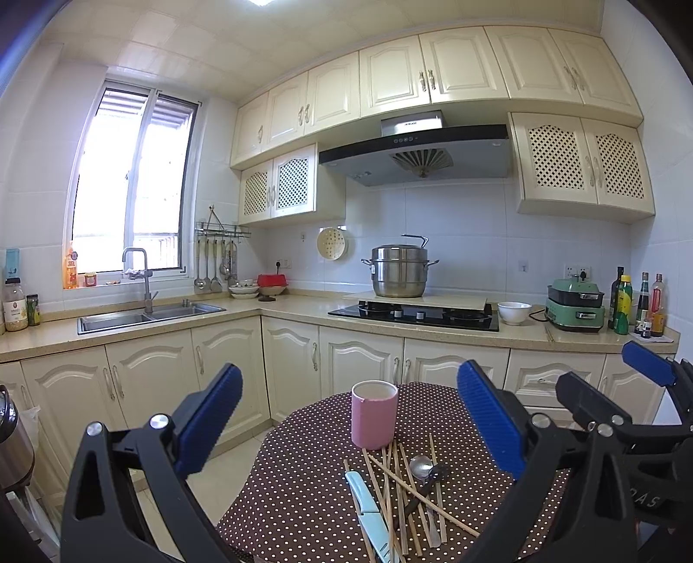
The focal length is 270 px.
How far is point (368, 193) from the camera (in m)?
1.441
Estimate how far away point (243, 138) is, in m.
1.469
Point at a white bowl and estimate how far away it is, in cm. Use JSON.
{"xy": [514, 311], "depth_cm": 82.5}
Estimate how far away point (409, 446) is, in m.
0.373
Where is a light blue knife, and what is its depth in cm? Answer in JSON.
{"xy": [367, 511], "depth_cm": 24.6}
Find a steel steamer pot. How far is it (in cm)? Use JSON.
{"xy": [398, 270], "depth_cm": 106.2}
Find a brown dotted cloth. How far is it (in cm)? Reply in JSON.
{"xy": [304, 488], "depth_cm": 29.5}
